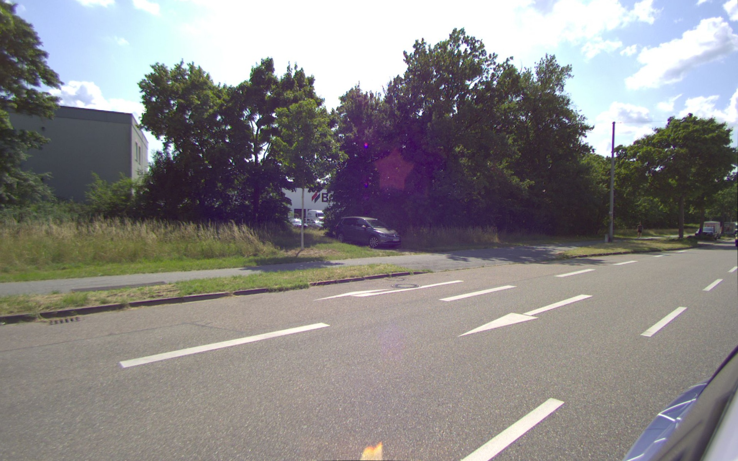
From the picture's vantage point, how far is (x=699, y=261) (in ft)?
55.4

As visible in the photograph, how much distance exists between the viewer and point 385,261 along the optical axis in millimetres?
14559

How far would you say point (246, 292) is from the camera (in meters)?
8.75

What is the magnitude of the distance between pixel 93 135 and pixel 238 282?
28101 mm

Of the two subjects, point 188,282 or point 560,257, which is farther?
point 560,257

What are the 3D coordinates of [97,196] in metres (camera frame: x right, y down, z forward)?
(-17.10, -1.86, 24.45)

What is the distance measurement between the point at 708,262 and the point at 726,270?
3.44 metres

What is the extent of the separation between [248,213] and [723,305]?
25.6m

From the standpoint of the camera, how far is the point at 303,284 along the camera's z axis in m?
9.62

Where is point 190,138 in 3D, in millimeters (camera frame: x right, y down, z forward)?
(-12125, -5881, 26734)

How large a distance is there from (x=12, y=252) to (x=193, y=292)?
8.07m

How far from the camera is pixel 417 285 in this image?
9936 mm

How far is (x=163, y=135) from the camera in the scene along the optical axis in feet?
93.8

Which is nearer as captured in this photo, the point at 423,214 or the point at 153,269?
the point at 153,269

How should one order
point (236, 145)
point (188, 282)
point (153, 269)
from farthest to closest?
point (236, 145)
point (153, 269)
point (188, 282)

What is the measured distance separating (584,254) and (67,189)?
35.3m

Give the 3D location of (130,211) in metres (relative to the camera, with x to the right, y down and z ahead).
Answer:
(-14.97, -0.89, 24.49)

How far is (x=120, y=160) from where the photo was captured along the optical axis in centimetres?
3021

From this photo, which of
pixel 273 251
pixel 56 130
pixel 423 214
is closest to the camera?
pixel 273 251

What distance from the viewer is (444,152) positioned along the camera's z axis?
1089 inches

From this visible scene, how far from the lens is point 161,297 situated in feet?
25.0

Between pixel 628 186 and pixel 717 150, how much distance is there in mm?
13347

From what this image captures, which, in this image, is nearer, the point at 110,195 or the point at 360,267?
the point at 360,267
